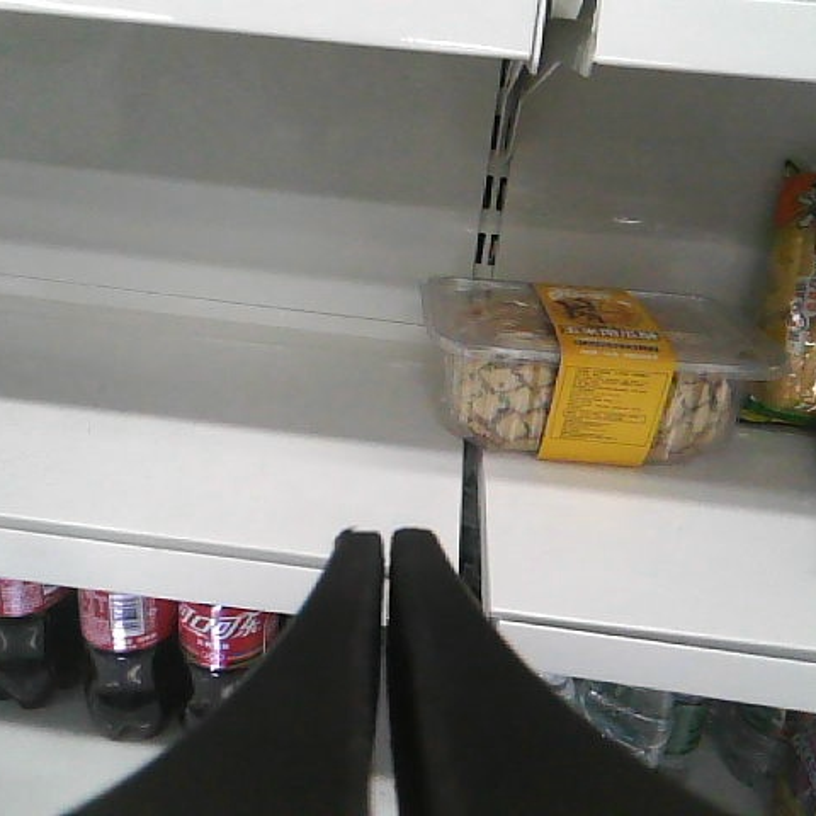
- How much further along its pointing direction must the tool tip go to reach the level of the yellow label? Roughly is fine.
- about 40 cm
- The gripper needs to line up with the yellow label; what side-to-side move does that take? Roughly is fine.
- right by 15 cm
